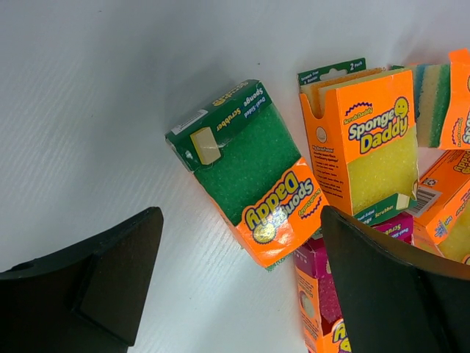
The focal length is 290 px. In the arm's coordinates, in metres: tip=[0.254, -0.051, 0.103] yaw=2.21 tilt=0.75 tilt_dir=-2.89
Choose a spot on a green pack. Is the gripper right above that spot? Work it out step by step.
Green pack: pixel (250, 162)
Where the gripper would land: (219, 194)
Gap right in the image: about 0.021 m
Gap up in the image: about 0.019 m
Image right, in the arm's axes = (cos(yaw), sin(yaw)) = (cos(2.21), sin(2.21)) = (-0.597, 0.803)
Image up, in the arm's axes = (-sin(yaw), cos(yaw)) = (-0.803, -0.597)
Move = gap right * image right + gap up * image up = 0.021 * (-0.597, 0.803) + 0.019 * (-0.803, -0.597) = (-0.028, 0.006) m
New position = tip + move = (0.254, -0.051) + (-0.028, 0.006) = (0.226, -0.045) m
Distance to move = sqrt((-0.028)^2 + 0.006^2) = 0.029 m
Lined up (within 0.02 m)? 0.029 >= 0.02, so no
